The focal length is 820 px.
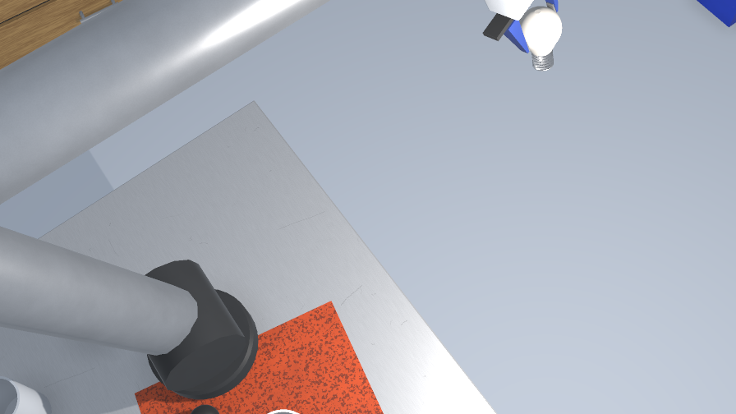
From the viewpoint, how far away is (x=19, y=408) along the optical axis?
1.00 m

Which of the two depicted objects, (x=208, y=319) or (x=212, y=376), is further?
(x=212, y=376)

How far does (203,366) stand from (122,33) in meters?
0.50

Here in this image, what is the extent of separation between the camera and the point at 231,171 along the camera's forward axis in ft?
3.96

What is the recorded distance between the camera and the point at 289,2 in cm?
65.8

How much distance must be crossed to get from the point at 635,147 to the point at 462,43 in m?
0.56

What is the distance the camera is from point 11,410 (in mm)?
1083

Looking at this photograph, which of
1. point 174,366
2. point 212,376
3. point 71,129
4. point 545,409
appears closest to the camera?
point 71,129

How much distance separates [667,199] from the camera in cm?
203.9

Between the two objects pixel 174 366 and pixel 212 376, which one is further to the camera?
pixel 212 376

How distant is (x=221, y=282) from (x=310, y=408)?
0.22 m

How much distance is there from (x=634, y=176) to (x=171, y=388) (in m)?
1.45

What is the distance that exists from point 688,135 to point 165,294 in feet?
5.31

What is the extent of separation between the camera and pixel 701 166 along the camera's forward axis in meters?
2.07

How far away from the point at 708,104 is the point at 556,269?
0.62 metres

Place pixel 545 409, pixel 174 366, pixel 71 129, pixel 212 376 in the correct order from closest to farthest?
1. pixel 71 129
2. pixel 174 366
3. pixel 212 376
4. pixel 545 409

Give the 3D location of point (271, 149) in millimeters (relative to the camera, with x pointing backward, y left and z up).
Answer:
(-1214, 143, 86)

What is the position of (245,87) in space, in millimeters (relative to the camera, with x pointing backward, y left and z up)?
(-2311, 346, 337)

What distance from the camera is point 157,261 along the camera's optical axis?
45.53 inches

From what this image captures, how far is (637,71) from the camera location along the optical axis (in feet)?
7.22

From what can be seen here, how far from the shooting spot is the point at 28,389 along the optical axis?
1.04 metres

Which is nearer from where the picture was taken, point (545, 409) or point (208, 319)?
point (208, 319)

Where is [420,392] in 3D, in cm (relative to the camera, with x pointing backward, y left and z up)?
(-104.1, -6.7, -23.5)
